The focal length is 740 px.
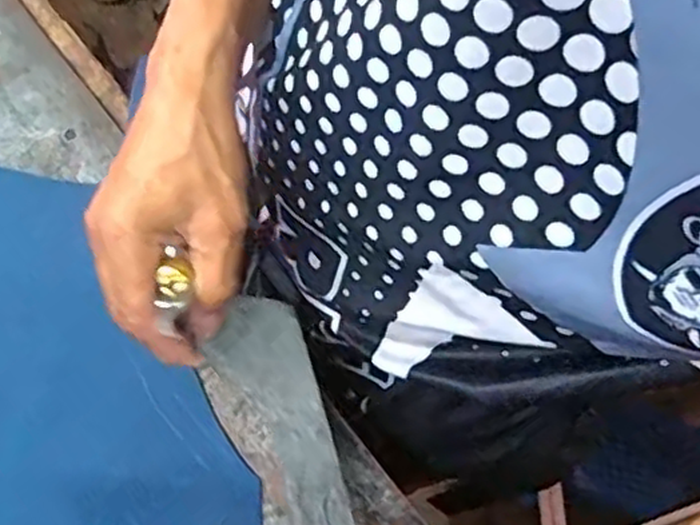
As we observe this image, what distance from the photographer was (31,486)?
1.210 ft

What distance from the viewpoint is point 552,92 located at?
254mm

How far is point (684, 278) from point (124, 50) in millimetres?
1612

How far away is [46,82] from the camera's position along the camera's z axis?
465mm

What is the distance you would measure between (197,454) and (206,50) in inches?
8.29

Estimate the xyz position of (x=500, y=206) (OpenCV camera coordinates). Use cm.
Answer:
(5.3, -2.2, 29.1)

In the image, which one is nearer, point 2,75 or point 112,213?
point 112,213

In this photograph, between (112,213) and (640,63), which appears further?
(112,213)

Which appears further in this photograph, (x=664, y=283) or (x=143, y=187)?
(x=143, y=187)

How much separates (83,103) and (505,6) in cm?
32.1

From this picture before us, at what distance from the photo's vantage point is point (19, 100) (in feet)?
1.49

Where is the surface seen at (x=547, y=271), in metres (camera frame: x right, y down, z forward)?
(0.068, 0.002, 0.293)

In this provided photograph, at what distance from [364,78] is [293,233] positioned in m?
0.14

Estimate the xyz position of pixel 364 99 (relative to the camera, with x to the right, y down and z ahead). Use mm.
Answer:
(4, -65, 301)

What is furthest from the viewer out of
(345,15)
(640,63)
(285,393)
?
(285,393)

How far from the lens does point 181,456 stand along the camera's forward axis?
0.39 m

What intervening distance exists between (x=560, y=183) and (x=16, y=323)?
294 mm

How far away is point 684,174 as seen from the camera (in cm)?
23.5

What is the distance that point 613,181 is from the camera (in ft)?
0.84

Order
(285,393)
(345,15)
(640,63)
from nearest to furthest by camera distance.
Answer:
(640,63)
(345,15)
(285,393)

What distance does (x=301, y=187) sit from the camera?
37.5 centimetres

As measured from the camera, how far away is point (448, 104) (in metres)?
0.27

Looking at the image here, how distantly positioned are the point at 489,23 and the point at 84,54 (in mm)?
344
